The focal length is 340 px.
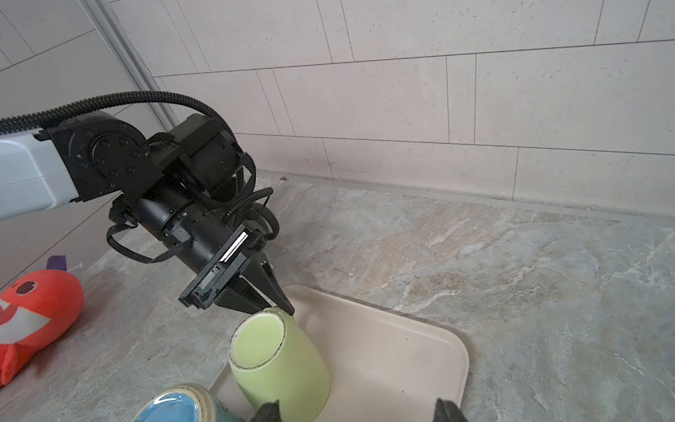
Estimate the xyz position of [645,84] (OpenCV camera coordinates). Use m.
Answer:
(0.343, -0.131, 0.355)

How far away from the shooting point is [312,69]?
1.798 ft

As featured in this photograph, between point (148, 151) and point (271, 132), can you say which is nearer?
point (148, 151)

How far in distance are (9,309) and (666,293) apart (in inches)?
32.95

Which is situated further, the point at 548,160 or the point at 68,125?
the point at 548,160

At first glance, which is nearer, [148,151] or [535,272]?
[148,151]

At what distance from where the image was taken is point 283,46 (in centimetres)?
54.8

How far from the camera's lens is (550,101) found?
1.341ft

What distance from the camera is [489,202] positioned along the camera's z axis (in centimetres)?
51.5

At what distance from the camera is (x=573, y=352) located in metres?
0.329

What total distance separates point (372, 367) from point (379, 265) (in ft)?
0.468

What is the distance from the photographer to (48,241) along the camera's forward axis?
67.9 centimetres

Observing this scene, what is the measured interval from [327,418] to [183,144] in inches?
11.85

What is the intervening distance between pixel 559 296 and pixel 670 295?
0.109 m

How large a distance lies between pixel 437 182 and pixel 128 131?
1.438 feet

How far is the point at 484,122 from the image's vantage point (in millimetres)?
465

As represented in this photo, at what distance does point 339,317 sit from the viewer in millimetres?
439

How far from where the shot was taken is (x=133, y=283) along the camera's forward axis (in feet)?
2.011

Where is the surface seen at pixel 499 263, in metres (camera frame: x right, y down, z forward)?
(0.214, 0.066, 0.428)

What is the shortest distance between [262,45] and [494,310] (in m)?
0.510

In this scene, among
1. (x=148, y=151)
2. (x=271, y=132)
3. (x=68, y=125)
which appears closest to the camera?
(x=68, y=125)

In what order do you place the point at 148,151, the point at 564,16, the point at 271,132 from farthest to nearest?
the point at 271,132 > the point at 564,16 > the point at 148,151

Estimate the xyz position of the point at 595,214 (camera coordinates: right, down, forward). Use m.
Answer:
(0.357, 0.005, 0.440)
